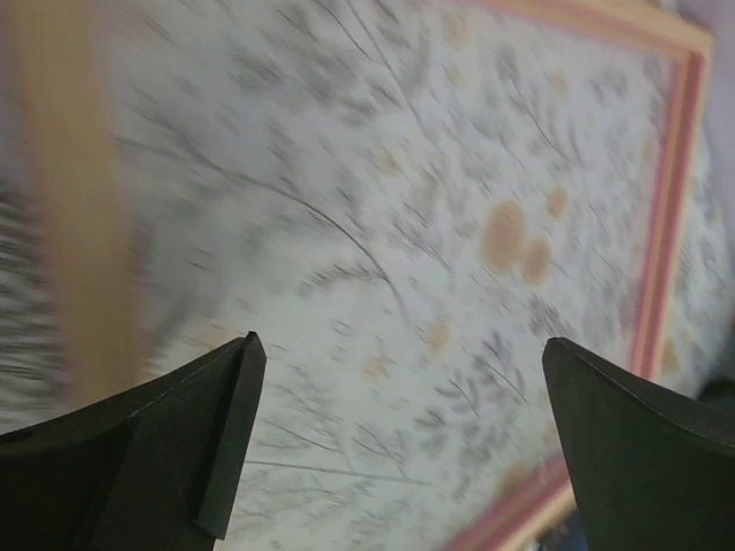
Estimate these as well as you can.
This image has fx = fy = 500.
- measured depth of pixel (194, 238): 15.9 cm.
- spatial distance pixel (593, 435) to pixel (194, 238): 12.6 cm.
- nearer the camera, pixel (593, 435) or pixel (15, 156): Pixel (593, 435).
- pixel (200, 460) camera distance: 10.7 cm.
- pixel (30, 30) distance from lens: 11.9 cm.
